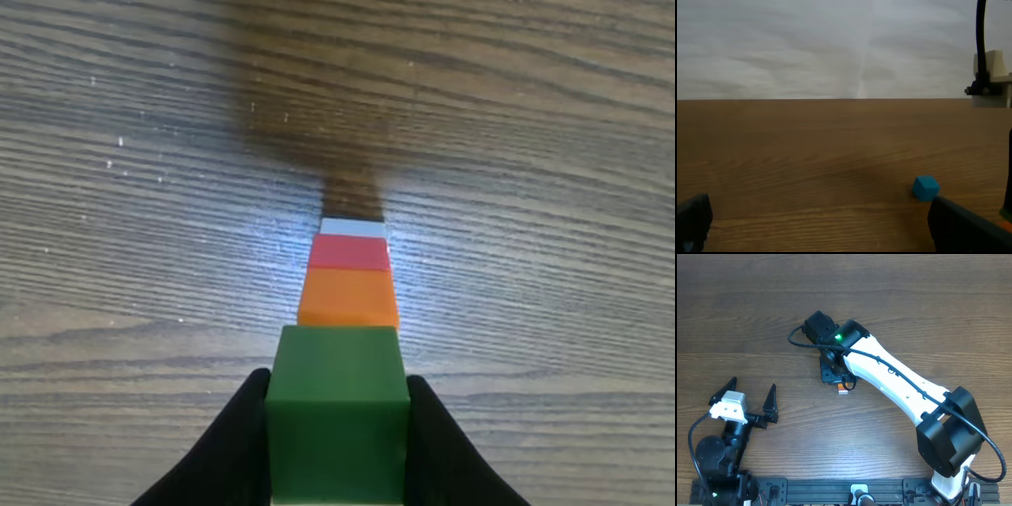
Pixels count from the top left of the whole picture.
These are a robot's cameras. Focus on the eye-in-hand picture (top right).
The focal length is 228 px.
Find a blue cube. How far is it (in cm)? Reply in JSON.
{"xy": [925, 188], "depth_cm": 33.0}
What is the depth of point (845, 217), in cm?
30.6
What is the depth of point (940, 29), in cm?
61.7
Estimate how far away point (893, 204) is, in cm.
33.1
